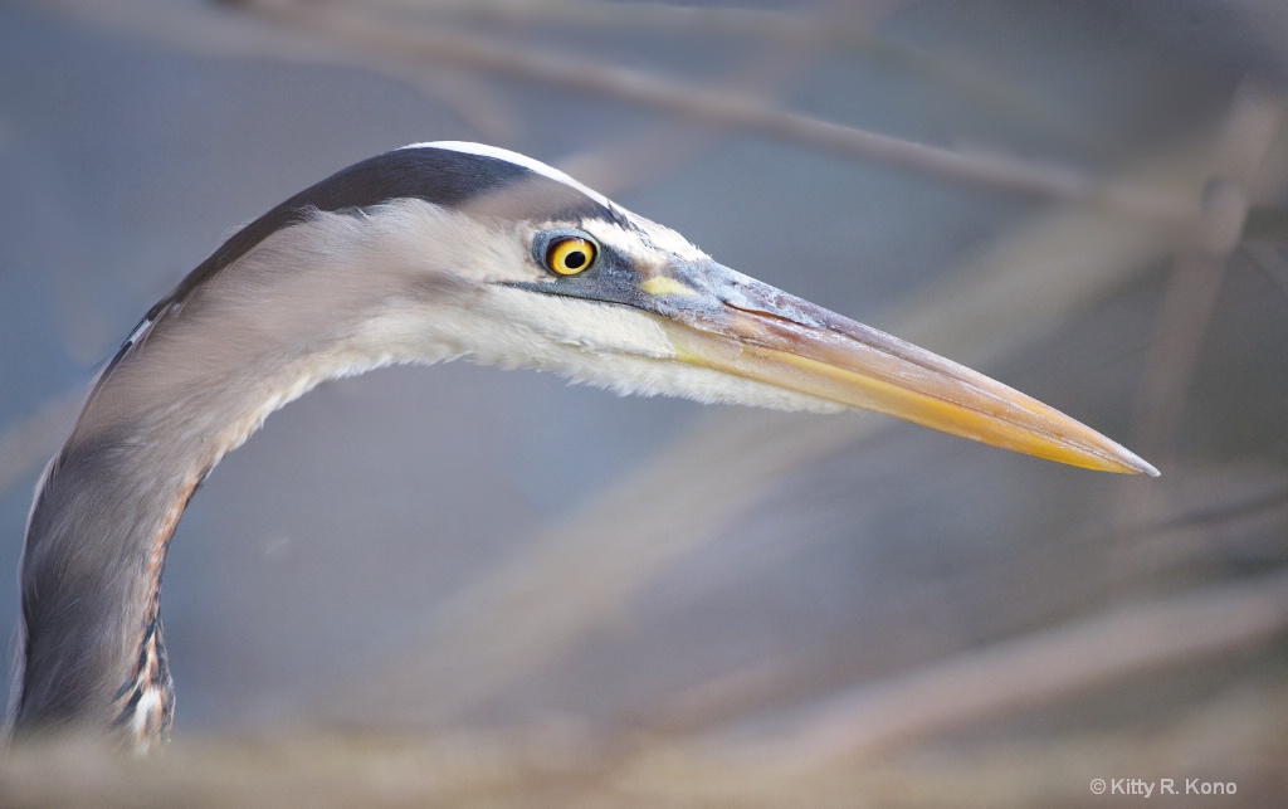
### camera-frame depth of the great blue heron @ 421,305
404mm

